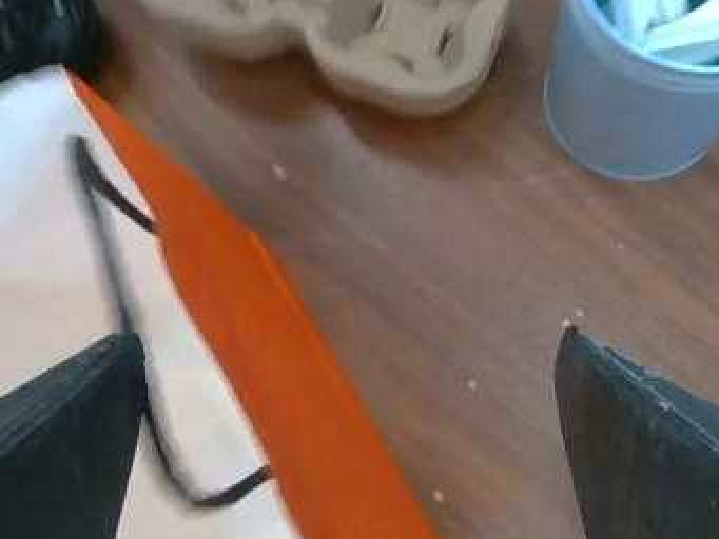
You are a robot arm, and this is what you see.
Input: From the camera's view, to reach the cup at pixel x=635, y=114, which way must the black lid at pixel x=11, y=22 travel horizontally?
Output: right
Input: Considering only the vertical axis of the image, is the black lid at pixel x=11, y=22 down or up from the cup at pixel x=635, y=114?
Output: up
